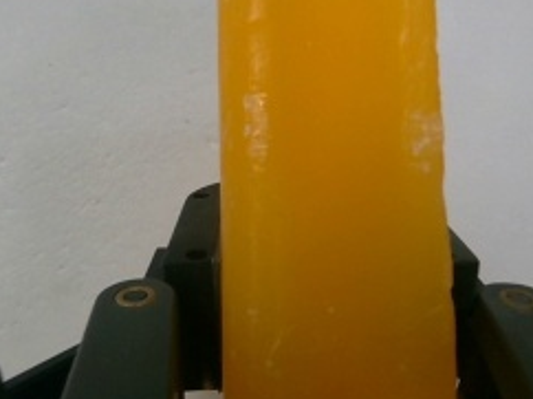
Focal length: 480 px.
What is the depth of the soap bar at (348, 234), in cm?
7.4
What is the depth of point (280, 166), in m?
0.072
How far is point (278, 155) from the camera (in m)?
0.072
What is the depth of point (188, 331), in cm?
8.4
